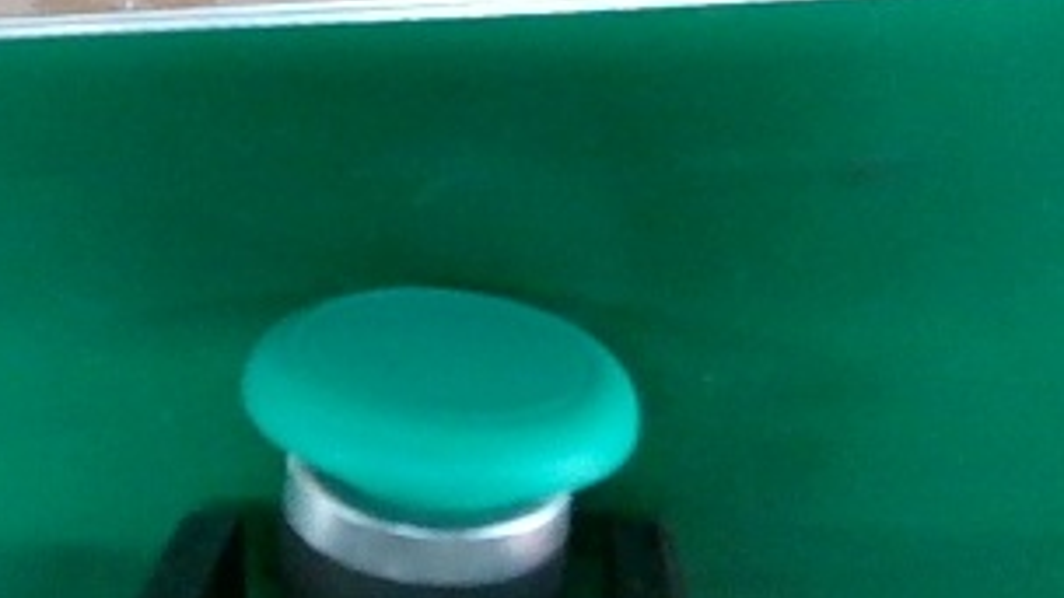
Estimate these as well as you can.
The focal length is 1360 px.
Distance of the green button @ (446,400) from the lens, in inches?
Close to 5.3 in.

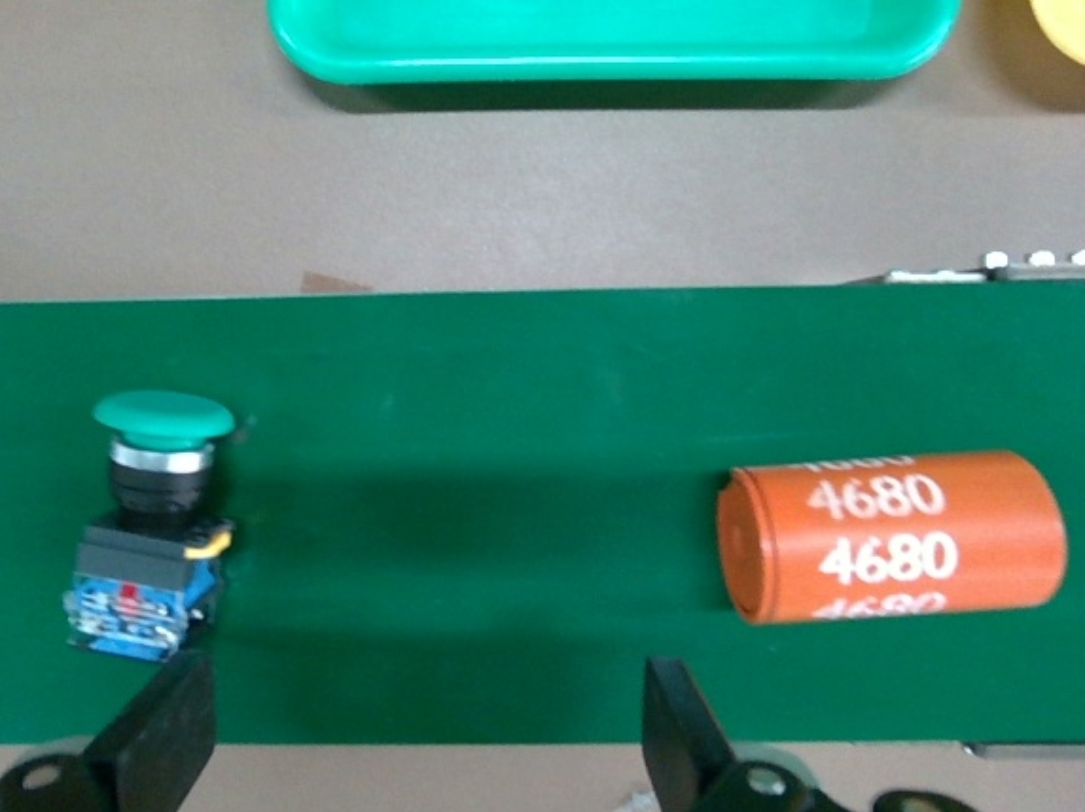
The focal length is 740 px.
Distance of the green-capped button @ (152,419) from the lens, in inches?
Close to 8.7 in.

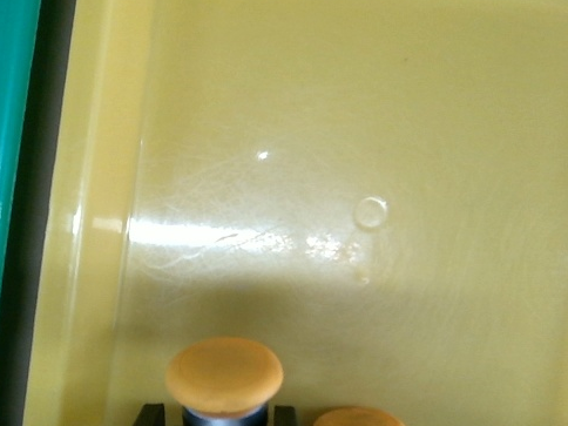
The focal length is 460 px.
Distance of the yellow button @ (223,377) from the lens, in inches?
Close to 6.0 in.

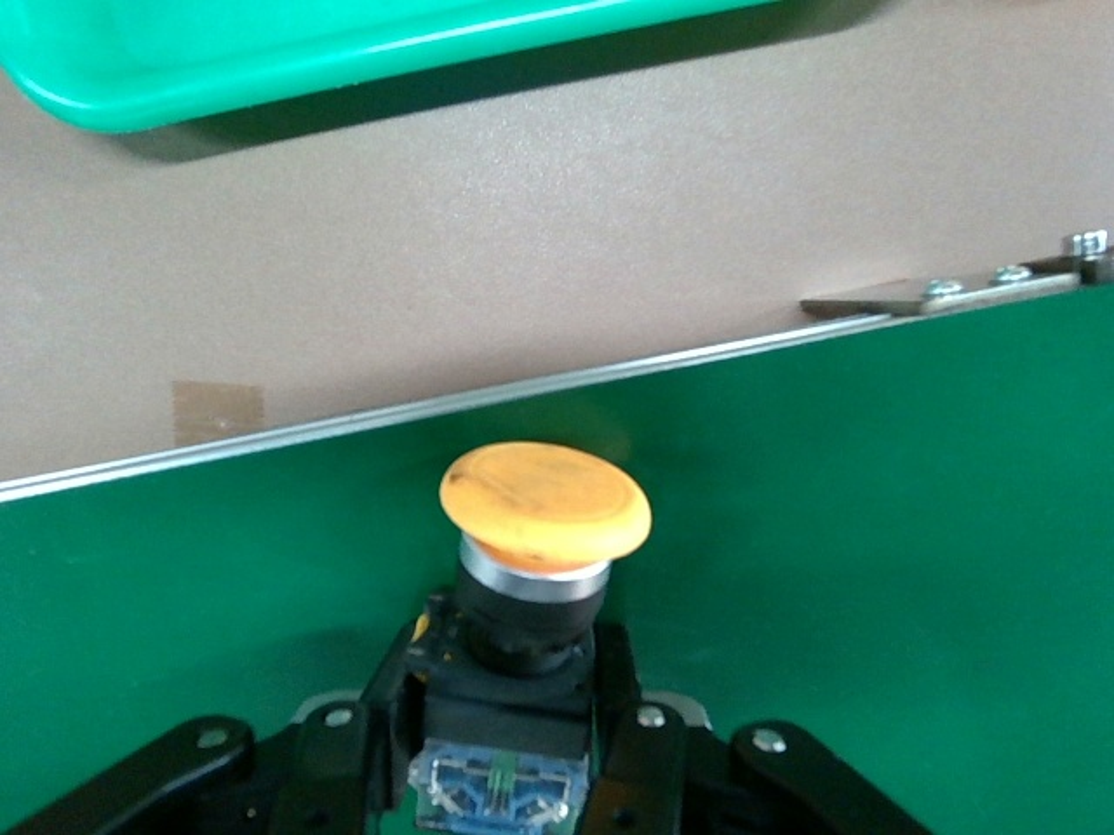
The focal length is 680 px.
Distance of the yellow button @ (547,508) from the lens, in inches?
Close to 4.8 in.

